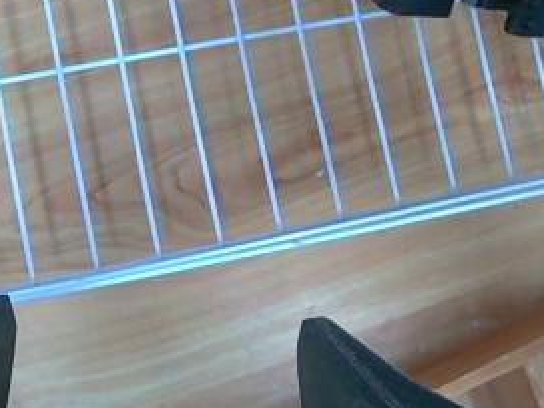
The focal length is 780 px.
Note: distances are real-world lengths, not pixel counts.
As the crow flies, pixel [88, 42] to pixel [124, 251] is 101mm.
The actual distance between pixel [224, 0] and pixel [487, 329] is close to 205mm.
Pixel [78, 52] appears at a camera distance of 363mm.
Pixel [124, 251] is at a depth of 359mm.
